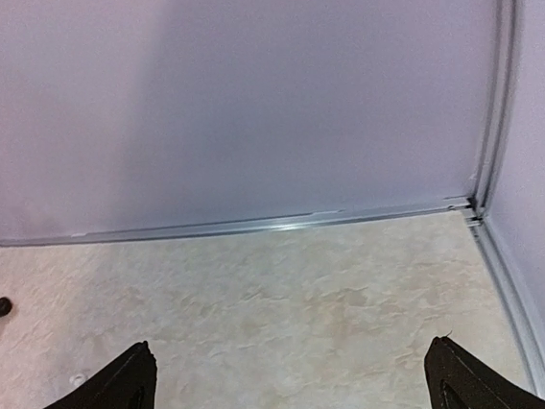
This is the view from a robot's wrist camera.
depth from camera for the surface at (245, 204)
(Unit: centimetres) 54.2 cm
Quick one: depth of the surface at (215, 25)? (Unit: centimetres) 35.7 cm
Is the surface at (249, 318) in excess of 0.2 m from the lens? yes
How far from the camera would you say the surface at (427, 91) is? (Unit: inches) 15.3 in
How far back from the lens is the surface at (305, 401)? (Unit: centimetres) 30.6 cm
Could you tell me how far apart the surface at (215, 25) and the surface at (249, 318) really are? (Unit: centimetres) 37.0 cm
